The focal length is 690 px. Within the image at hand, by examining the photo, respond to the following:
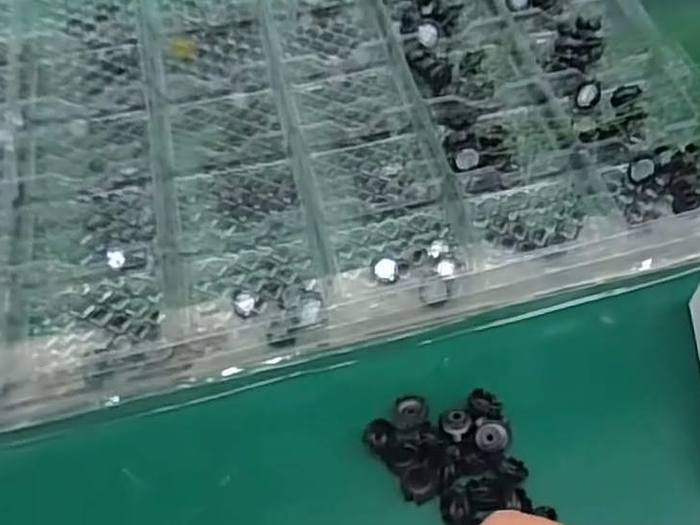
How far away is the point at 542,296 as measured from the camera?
1.115 ft

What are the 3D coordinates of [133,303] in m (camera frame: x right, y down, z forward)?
(-0.099, 0.021, 0.349)

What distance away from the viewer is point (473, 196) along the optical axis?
362 millimetres

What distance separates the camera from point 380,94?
0.431 m

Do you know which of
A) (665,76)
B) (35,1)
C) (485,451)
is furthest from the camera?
(35,1)

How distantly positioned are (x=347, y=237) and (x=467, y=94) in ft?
0.420

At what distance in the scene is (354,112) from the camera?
421mm

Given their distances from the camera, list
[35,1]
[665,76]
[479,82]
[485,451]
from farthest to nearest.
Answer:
[35,1], [479,82], [665,76], [485,451]

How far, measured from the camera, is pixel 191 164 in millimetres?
408

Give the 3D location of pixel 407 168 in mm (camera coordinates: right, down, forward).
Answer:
(33, -50, 387)

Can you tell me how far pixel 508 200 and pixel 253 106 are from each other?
0.559ft

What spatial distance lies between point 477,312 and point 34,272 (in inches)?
8.44

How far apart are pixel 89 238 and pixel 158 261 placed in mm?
44

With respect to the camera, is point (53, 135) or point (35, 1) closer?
point (53, 135)

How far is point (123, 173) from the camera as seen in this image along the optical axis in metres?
0.417

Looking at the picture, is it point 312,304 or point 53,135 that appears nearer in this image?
point 312,304

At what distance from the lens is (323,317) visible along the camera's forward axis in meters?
0.334

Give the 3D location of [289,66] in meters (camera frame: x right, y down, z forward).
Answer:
(-0.032, -0.117, 0.452)

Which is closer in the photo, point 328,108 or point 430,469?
point 430,469

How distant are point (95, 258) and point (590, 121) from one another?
0.897 feet

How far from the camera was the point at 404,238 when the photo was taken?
1.166 feet

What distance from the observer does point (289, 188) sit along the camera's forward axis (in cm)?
38.8

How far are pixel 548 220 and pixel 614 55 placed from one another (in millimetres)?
136
